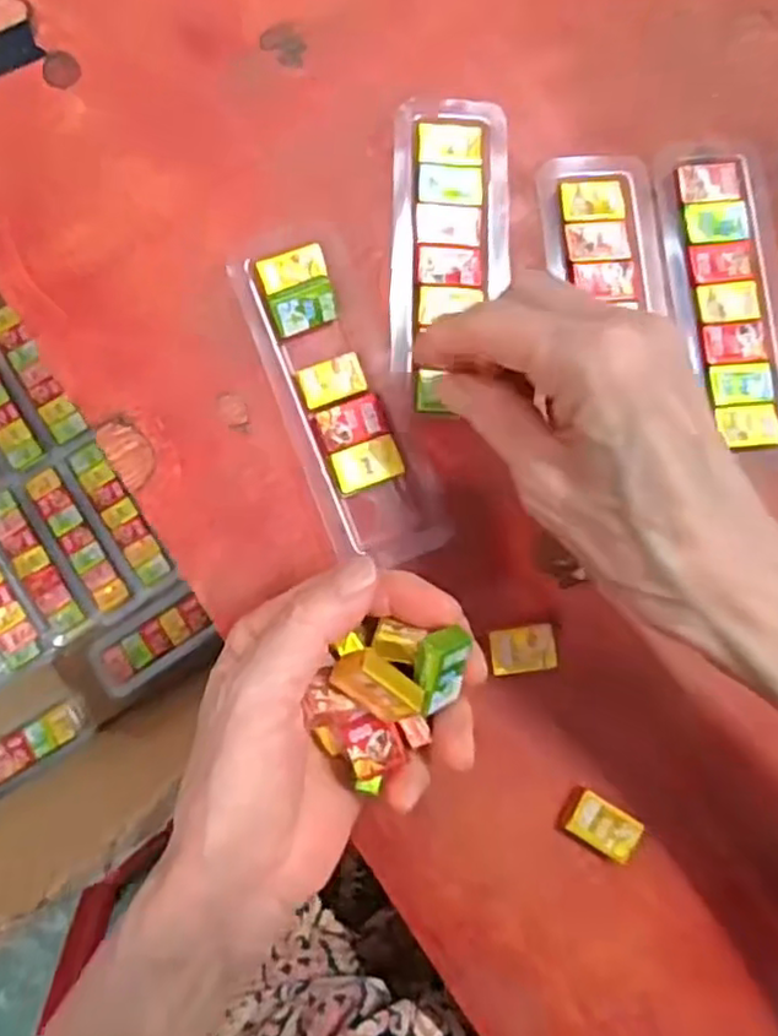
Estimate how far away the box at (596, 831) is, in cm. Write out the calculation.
Edge pixels: (566, 805), (636, 850)
Actual span: about 3.2 cm
Apparent span = sqrt((636 - 566)^2 + (850 - 805)^2) = 83 px
Focal length: about 770 px
Depth = focal length * actual span / apparent span = 770 * 3.2 / 83 = 29.7 cm
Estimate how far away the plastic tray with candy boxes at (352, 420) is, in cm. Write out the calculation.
Edge pixels: (278, 235), (405, 562)
Actual span: about 13.8 cm
Apparent span = sqrt((405 - 278)^2 + (562 - 235)^2) = 351 px
Depth = focal length * actual span / apparent span = 770 * 13.8 / 351 = 30.3 cm
